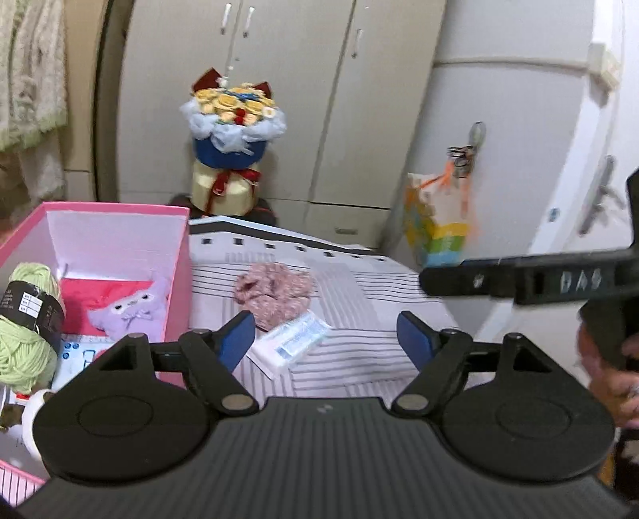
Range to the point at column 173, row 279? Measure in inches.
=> 8.3 in.
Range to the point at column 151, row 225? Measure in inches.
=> 11.7 in.
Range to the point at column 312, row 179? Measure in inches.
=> 41.8 in.
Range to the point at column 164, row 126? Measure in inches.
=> 31.8 in.
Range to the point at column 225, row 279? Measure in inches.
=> 15.6 in.
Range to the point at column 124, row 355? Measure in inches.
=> 3.0 in.
